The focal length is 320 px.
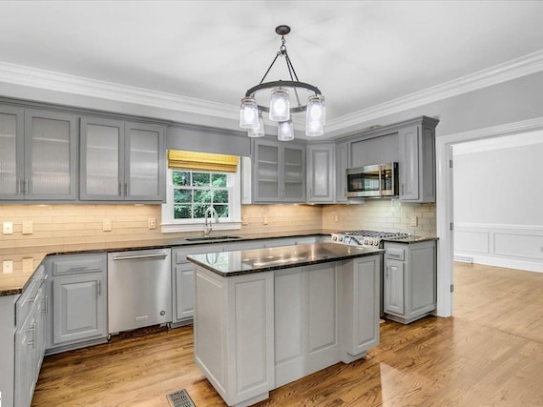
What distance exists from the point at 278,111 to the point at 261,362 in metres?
1.68

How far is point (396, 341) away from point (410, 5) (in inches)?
113

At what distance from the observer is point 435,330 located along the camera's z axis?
3407 mm

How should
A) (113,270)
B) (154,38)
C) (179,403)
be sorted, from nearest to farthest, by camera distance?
(179,403), (154,38), (113,270)

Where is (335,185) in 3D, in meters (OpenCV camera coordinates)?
(0.95, -0.27, 4.79)

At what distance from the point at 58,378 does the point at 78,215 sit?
5.28 ft

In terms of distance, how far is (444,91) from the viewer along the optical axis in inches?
147

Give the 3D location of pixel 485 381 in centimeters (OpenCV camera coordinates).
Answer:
(158, 132, 241)

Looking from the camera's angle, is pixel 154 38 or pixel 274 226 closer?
pixel 154 38

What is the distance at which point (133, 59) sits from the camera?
9.46ft

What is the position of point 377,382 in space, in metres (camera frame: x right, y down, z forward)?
(0.78, 1.32, 2.37)

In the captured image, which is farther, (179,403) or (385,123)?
(385,123)

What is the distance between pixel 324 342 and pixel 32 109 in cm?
335

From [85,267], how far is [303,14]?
281 cm

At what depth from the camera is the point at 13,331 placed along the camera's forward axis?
5.19ft

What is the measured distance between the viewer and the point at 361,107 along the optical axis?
4454 mm

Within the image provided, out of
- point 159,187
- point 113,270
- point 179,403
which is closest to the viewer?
point 179,403

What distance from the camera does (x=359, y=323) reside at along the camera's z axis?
2.59 meters

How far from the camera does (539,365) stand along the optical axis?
104 inches

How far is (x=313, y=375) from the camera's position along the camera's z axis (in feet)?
8.07

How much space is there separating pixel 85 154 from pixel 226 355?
8.02 ft

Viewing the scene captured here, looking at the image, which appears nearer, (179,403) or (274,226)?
(179,403)

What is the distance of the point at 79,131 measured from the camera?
311cm
